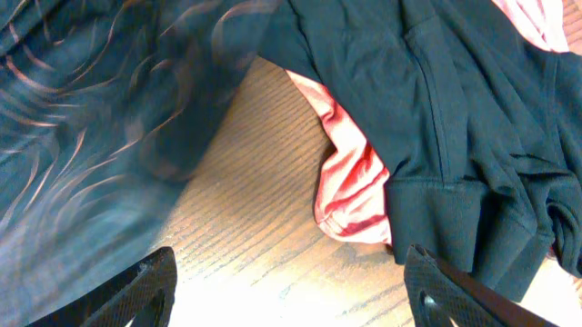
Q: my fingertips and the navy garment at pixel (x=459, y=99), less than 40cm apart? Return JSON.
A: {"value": true}
